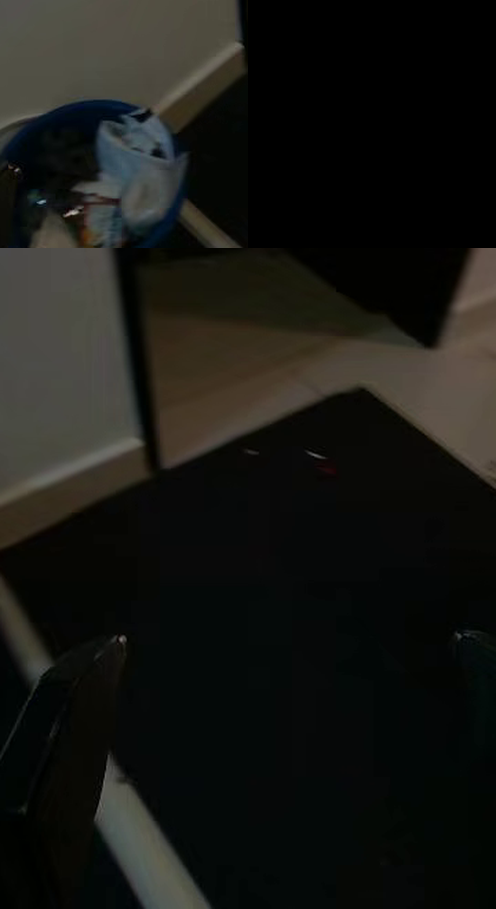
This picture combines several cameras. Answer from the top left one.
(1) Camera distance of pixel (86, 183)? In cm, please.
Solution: Around 72.1 centimeters
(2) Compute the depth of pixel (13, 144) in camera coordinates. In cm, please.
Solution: Around 69.9 centimeters
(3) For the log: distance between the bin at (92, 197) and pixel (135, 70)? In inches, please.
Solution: Around 10.5 inches
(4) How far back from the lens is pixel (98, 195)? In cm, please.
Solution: Around 70.4 centimeters
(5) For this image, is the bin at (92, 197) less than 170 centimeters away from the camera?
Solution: Yes
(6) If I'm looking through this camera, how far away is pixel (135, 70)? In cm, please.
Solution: Around 86.7 centimeters
